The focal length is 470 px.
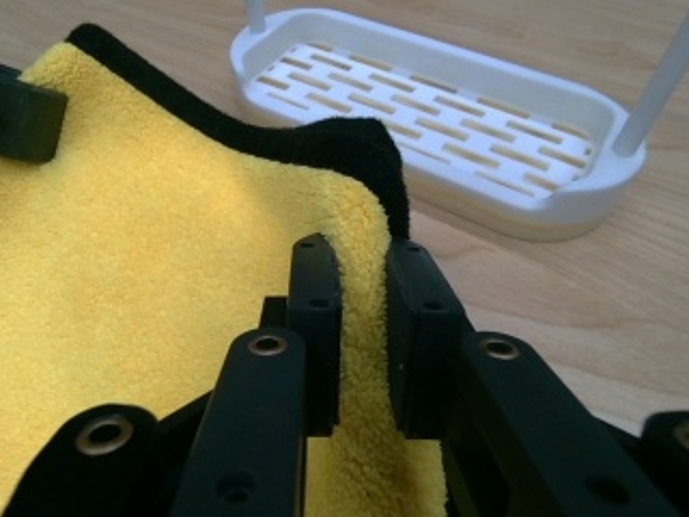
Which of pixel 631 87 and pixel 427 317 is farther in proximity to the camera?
pixel 631 87

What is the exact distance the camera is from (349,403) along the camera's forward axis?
0.084 metres

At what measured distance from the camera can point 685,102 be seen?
225 millimetres

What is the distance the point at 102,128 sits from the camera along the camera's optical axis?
0.463 ft

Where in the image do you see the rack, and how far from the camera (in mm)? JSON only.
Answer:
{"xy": [444, 106], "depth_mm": 198}

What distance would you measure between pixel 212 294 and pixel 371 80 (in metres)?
0.139

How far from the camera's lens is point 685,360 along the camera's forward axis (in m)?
0.144

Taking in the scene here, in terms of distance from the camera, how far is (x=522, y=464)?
0.051 meters

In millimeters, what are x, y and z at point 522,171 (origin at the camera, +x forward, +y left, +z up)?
(175, -65, 32)

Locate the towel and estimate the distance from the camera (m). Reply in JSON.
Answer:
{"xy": [78, 291], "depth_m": 0.118}

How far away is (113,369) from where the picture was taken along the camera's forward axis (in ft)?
0.337

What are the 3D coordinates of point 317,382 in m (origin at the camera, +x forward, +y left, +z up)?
(0.075, 0.004, -0.020)

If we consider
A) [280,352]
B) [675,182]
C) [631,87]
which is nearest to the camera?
[280,352]

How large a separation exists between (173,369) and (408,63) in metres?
0.170

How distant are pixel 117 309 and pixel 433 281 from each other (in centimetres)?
7.9

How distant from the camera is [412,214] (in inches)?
6.95

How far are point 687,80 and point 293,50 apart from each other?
0.631 ft

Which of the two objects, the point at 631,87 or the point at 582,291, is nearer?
the point at 582,291

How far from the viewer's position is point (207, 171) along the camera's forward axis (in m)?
0.125
